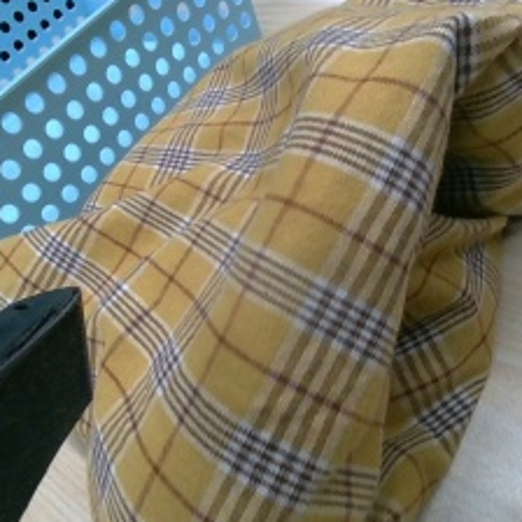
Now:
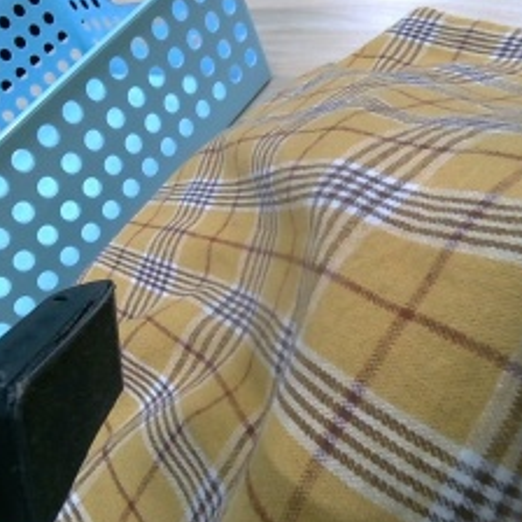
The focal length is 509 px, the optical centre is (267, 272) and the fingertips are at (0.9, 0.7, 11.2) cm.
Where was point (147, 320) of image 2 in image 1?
[175, 179]
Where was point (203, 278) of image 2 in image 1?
[216, 153]
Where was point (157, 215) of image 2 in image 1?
[174, 122]
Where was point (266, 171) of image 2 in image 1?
[269, 59]
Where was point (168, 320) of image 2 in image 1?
[192, 176]
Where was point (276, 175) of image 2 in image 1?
[277, 57]
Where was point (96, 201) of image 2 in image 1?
[112, 129]
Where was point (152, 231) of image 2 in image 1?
[171, 131]
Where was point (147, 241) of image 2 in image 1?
[168, 137]
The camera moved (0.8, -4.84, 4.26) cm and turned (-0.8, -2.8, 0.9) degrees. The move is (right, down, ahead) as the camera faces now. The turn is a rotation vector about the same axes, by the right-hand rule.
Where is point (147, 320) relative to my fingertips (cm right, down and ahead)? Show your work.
Same point in image 1: (175, 179)
Lens distortion: small
Corrected for the turn = (175, 179) rotated by (0.8, 2.8, -0.9) degrees = (199, 174)
Shift in y = 174 − 320 = -146 px
Pixels from centre = 174 − 272 = -98 px
Depth = (focal length × move down − pixels from centre × move ahead) / shift = (509 × (-4.84) − (-98) × 4.26) / (-146) = (-2463.56 − (-417.48)) / (-146) = -2046.08 / (-146) = 14.0 cm
Right of the camera = (x − centre x) × depth / focal length = (147 − 267) × 14.0 / 509 = -3.3 cm
Down from the camera = (y − centre y) × depth / focal length = (320 − 272) × 14.0 / 509 = 1.3 cm
Offset = (right, down, depth) − fingertips = (-3.3, 1.3, 14.0) − (0.9, 0.7, 11.2) = (-4.2, 0.6, 2.8) cm
Between the fingers? no
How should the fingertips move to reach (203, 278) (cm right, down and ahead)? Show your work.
Same point in image 1: (216, 153)
Lens distortion: small
Corrected for the turn = (216, 153) rotated by (0.8, 2.8, -0.9) degrees = (239, 147)
Shift in y = 147 − 278 = -131 px
Pixels from centre = 147 − 272 = -125 px
Depth = (focal length × move down − pixels from centre × move ahead) / shift = (509 × (-4.84) − (-125) × 4.26) / (-131) = (-2463.56 − (-532.5)) / (-131) = -1931.06 / (-131) = 14.7 cm
Right of the camera = (x − centre x) × depth / focal length = (203 − 267) × 14.7 / 509 = -1.8 cm
Down from the camera = (y − centre y) × depth / focal length = (278 − 272) × 14.7 / 509 = 0.2 cm
Offset = (right, down, depth) − fingertips = (-1.8, 0.2, 14.7) − (0.9, 0.7, 11.2) = (-2.7, -0.5, 3.5) cm
Between the fingers? no
